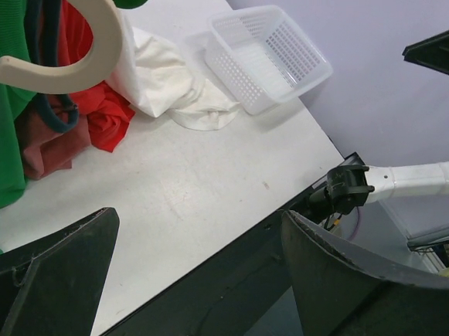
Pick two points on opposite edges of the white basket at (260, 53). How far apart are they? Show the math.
True size ≈ 26.2 cm
Opposite edges: (226, 13), (295, 96)
Apparent size = √((295 - 226)² + (96 - 13)²) = 108 px
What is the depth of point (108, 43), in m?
0.160
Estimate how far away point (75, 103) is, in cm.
37.2
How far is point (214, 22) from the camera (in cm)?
69.2
